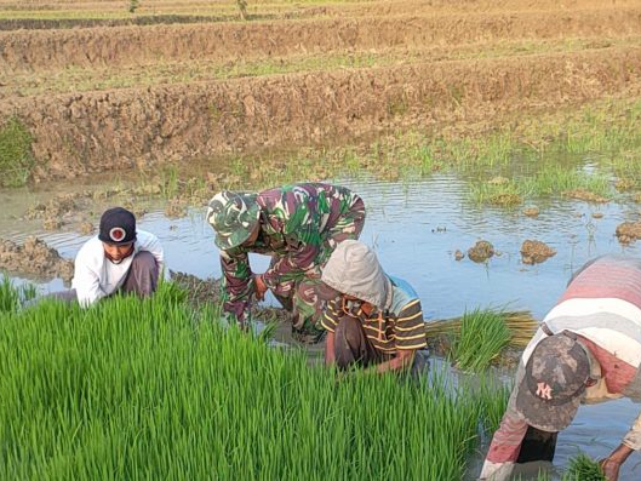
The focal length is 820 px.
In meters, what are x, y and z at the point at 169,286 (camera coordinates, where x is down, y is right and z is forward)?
(0.23, -0.76, 4.16)

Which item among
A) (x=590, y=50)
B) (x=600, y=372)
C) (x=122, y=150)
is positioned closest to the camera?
(x=600, y=372)

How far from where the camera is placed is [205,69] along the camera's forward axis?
510 inches

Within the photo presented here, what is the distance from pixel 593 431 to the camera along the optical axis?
327cm

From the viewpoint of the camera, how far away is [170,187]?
7597 mm

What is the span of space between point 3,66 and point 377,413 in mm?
12560

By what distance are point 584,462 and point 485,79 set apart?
9.97 m

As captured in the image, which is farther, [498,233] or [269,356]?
[498,233]

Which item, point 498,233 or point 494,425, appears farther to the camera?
point 498,233

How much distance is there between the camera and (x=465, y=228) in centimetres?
615

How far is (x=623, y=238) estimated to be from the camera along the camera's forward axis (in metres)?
5.62

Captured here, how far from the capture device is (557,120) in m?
10.5

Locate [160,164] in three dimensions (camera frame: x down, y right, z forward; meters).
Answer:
(-0.83, -1.74, 9.02)

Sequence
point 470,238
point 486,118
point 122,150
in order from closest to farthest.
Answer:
point 470,238
point 122,150
point 486,118

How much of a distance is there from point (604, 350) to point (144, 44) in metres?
14.0

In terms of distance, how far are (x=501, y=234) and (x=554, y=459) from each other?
9.92 feet

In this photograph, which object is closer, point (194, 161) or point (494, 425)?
point (494, 425)

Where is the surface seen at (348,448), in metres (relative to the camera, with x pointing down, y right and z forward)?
(0.67, 0.09, 2.64)

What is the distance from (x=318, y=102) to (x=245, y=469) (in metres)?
8.57

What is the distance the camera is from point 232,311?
3963 mm

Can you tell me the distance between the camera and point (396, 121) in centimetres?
1102

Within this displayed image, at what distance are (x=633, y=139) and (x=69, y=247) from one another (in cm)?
624

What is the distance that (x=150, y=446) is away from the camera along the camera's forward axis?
255 cm
